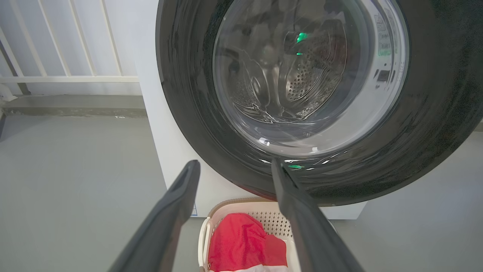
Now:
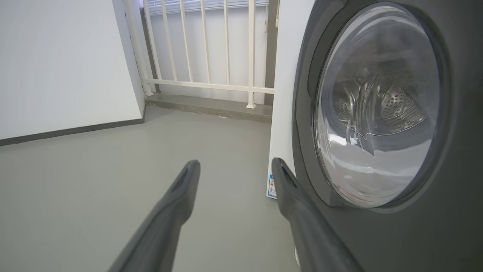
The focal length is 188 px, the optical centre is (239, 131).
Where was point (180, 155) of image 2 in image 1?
[51, 183]
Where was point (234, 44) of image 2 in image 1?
[118, 22]
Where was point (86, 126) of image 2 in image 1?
out of view
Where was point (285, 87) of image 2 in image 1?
[154, 74]
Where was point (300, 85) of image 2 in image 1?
[172, 70]
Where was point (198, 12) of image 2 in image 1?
out of view
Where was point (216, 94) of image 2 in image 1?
[110, 89]
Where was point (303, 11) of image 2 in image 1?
out of view
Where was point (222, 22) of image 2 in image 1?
out of view
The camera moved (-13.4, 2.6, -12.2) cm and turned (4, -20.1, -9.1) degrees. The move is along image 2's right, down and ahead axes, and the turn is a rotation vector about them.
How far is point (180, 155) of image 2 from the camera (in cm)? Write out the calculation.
In image 1: (51, 183)
Lens distortion: too large to triangulate
Depth by eye ≈ 93.1 cm
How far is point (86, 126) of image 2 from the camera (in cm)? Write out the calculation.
In image 1: out of view, so can't triangulate
Depth by eye ≈ 118.1 cm
